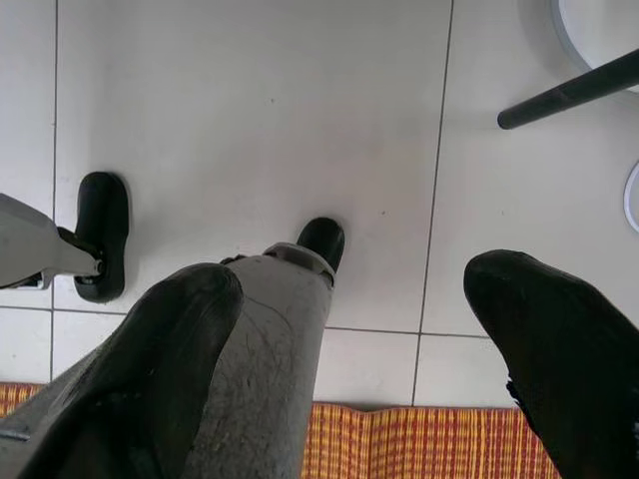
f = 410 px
Hey, which is nearer the camera, the spot at pixel (373, 116) or the spot at pixel (576, 311)?
Answer:
the spot at pixel (576, 311)
How far is the spot at pixel (247, 75) from where the picture was taken? Answer in m.
Answer:
0.587 m
depth of the spot at pixel (131, 66)
Answer in m.
Answer:
0.584 m
From this vantage point, how far off is the spot at pixel (328, 177)? Answer in m.
Answer:
0.596 m
Tell me the distance from the camera to the spot at pixel (344, 89). Answer in m.
Answer:
0.589 m
